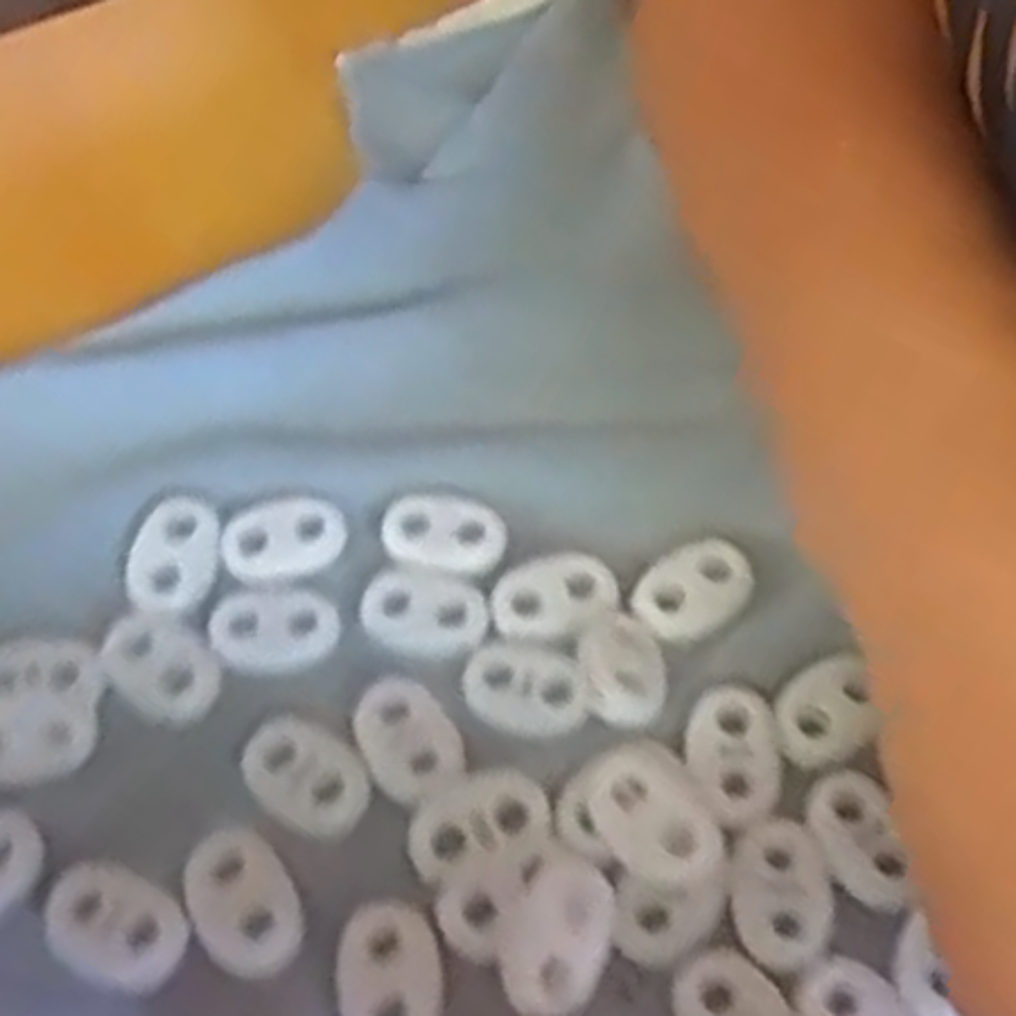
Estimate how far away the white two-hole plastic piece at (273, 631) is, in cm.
26.6
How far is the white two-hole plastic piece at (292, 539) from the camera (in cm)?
27.7
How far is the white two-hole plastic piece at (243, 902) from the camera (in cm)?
23.8
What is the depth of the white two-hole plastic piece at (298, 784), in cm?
25.0
